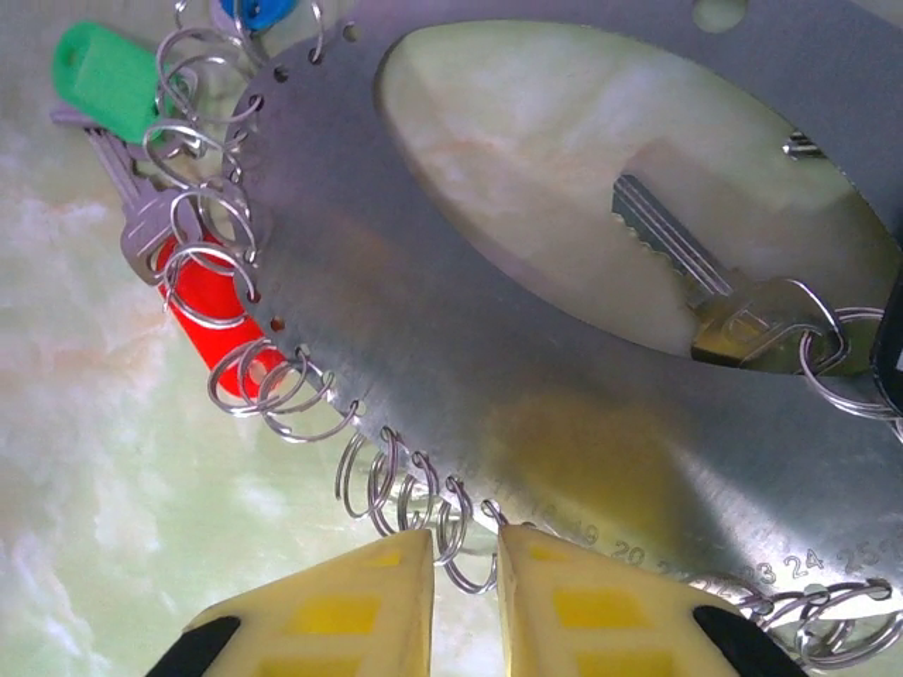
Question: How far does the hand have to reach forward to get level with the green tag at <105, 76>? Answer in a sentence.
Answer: To be level with the green tag at <105, 76>, the gripper must still advance 86 millimetres.

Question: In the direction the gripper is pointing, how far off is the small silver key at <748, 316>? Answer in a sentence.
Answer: Moving straight along its axis, the tool tip reaches the level of the small silver key at <748, 316> after 30 millimetres.

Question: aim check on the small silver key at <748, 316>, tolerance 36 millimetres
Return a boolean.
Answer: false

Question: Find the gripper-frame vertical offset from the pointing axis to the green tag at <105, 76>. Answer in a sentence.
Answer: In the wrist view, the vertical jog that puts the tool tip in line with the green tag at <105, 76> is 75 millimetres up.

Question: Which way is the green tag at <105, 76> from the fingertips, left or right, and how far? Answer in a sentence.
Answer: Centering the tool tip on the green tag at <105, 76> calls for a sideways translation of 92 millimetres left.

